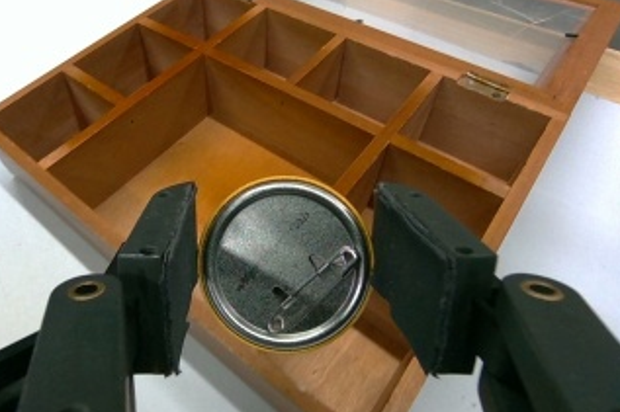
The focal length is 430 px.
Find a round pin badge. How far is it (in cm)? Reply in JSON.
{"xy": [286, 248], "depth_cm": 9.2}
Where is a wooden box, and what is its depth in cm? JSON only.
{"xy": [243, 86], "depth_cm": 25.7}
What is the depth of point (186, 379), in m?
0.197
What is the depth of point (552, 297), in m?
0.061
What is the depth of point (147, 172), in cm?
27.3
